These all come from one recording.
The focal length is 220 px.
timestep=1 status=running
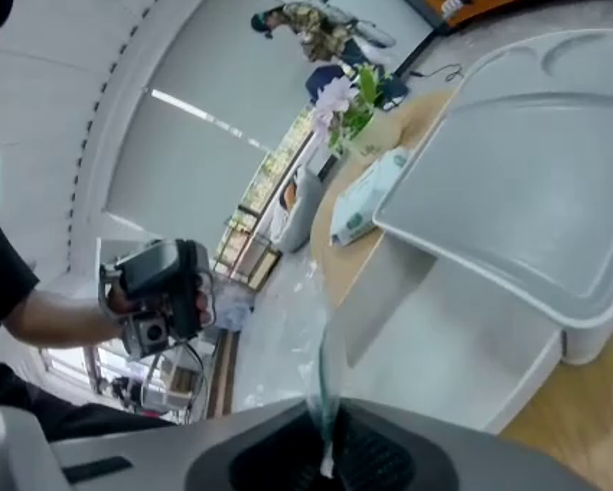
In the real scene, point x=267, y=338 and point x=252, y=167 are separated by 2.16 meters, point to point.
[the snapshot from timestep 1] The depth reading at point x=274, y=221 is 2.74 meters.
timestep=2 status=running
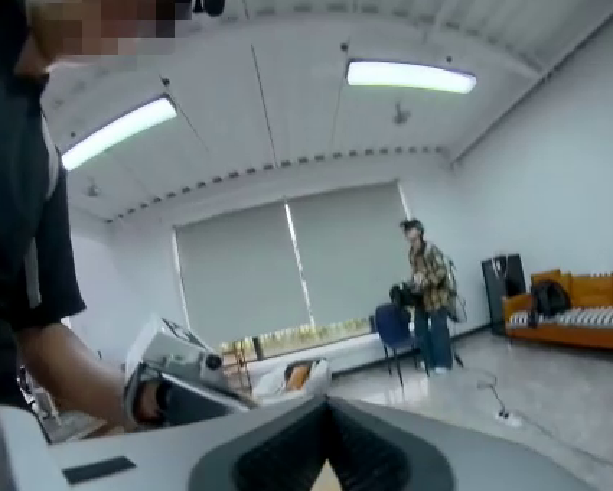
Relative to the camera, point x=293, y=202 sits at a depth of 3.25 meters.
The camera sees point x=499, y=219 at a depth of 2.41 meters.
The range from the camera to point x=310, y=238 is 3.13 meters.
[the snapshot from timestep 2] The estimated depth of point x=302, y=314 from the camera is 2.91 meters.
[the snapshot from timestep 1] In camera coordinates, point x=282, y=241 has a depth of 2.33 meters.
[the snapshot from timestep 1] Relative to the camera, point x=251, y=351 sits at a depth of 2.19 meters.
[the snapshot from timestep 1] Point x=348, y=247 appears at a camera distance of 0.44 meters.
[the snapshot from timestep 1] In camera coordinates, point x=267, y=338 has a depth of 1.99 meters.
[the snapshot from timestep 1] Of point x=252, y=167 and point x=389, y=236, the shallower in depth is point x=389, y=236.
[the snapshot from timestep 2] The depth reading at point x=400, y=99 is 2.14 meters.
